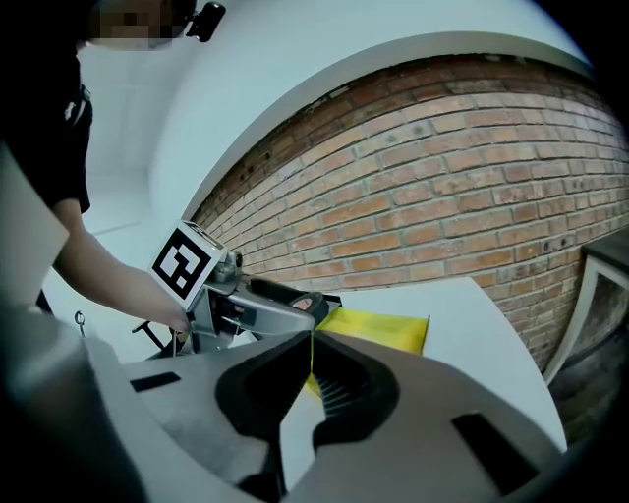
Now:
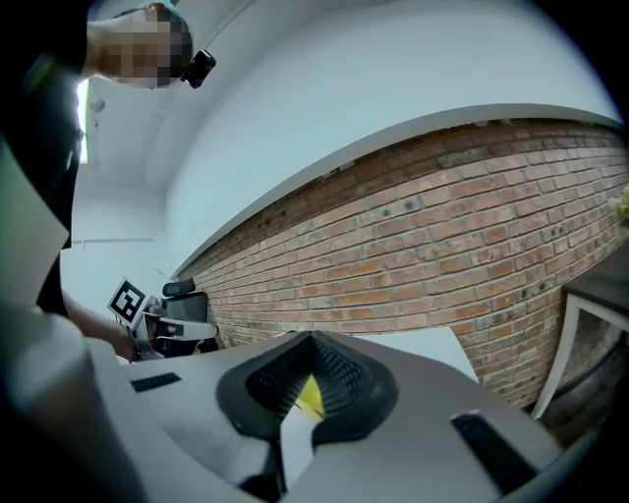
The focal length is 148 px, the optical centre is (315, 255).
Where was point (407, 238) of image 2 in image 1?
[418, 168]
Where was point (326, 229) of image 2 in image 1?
[319, 165]
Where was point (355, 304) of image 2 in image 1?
[358, 252]
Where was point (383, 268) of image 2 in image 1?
[392, 205]
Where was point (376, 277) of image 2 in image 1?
[383, 217]
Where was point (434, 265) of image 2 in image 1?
[453, 201]
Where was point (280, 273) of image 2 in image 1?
[269, 227]
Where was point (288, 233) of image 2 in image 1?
[274, 178]
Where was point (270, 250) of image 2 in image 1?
[256, 201]
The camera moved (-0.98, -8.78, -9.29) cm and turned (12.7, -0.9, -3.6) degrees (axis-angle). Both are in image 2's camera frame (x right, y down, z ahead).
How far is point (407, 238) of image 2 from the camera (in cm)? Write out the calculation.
Same point in image 1: (418, 168)
Lens distortion: too large to triangulate
Depth ≈ 45.9 cm
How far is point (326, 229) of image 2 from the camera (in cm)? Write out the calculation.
Same point in image 1: (319, 165)
Lens distortion: too large to triangulate
Depth ≈ 60.8 cm
